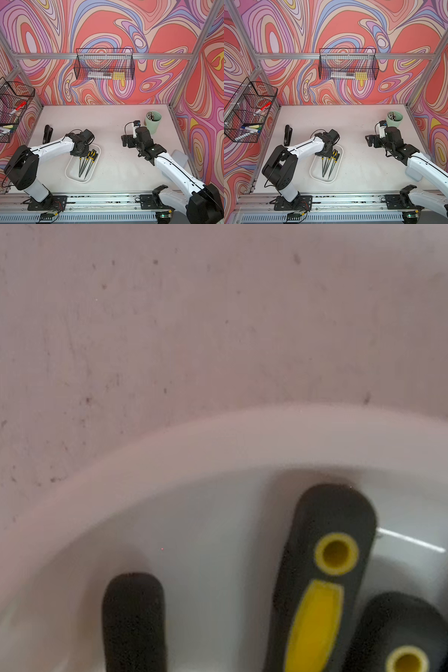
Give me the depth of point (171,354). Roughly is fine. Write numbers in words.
Five inches.
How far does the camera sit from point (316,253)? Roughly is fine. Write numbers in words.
Five inches.
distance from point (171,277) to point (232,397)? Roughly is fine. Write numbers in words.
One inch.
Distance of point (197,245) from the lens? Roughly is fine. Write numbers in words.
Five inches.
